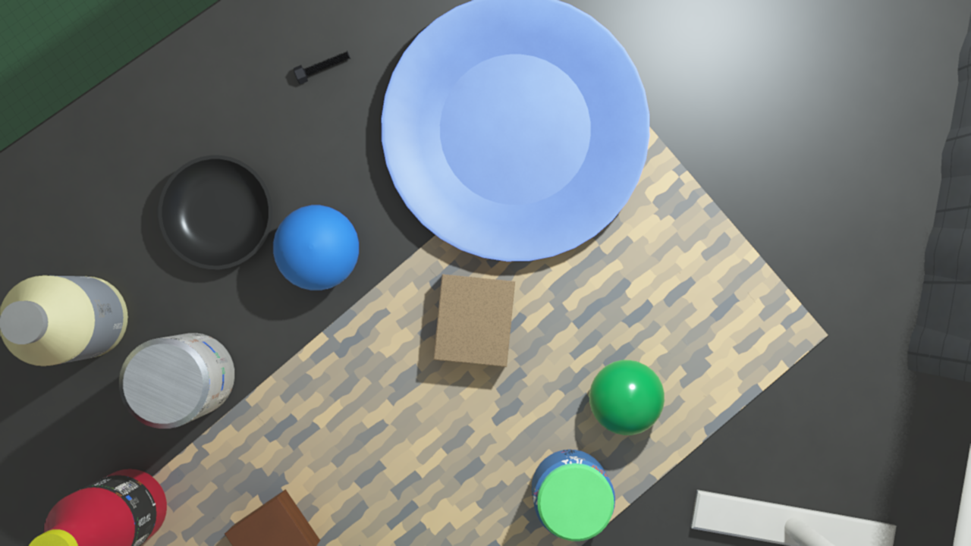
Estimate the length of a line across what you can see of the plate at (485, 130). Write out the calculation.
Physical span ≈ 21.1 cm
Edges: (381, 130), (648, 130)
Apparent span = 648 - 381 = 267 px
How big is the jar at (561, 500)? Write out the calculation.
Physical span ≈ 5.9 cm
Edges: (536, 513), (608, 477)
Apparent span = √((608 - 536)² + (513 - 477)²) = 80 px
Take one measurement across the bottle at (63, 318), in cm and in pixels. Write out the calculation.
Physical span ≈ 6.2 cm
Edges: (63, 276), (63, 362)
Apparent span = 362 - 276 = 86 px
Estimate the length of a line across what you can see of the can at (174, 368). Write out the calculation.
Physical span ≈ 6.4 cm
Edges: (168, 337), (185, 423)
Apparent span = √((185 - 168)² + (423 - 337)²) = 88 px
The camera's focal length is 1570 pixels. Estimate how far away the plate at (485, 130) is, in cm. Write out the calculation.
Distance = focal length · physical span / apparent span = 1570 · 21.1 / 267 = 124.1 cm
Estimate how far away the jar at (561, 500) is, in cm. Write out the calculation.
Distance = focal length · physical span / apparent span = 1570 · 5.9 / 80 = 115.8 cm
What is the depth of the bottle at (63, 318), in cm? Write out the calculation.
Distance = focal length · physical span / apparent span = 1570 · 6.2 / 86 = 113.2 cm
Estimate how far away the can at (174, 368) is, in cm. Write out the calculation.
Distance = focal length · physical span / apparent span = 1570 · 6.4 / 88 = 114.2 cm
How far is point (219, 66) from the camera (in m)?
1.263
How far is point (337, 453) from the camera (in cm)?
125.9
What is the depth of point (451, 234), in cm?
123.9
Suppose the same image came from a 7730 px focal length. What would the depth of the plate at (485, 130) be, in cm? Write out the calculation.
Distance = focal length · physical span / apparent span = 7730 · 21.1 / 267 = 610.9 cm
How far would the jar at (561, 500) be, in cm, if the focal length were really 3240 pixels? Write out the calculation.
Distance = focal length · physical span / apparent span = 3240 · 5.9 / 80 = 238.9 cm
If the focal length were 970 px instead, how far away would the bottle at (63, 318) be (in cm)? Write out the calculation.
Distance = focal length · physical span / apparent span = 970 · 6.2 / 86 = 69.9 cm
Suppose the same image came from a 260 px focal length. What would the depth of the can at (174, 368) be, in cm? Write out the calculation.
Distance = focal length · physical span / apparent span = 260 · 6.4 / 88 = 18.9 cm
